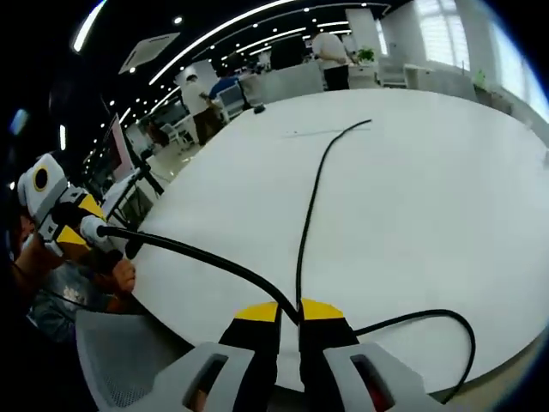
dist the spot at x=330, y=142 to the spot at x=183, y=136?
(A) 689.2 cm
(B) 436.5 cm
(B) 436.5 cm
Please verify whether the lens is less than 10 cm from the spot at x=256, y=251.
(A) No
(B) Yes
(A) No
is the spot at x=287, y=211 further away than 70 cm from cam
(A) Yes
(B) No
(B) No
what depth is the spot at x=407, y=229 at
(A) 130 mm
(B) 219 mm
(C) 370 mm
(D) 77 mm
(B) 219 mm
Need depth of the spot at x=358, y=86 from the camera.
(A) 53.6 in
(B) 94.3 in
(B) 94.3 in
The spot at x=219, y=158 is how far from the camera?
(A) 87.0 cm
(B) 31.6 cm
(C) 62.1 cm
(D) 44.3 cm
(C) 62.1 cm
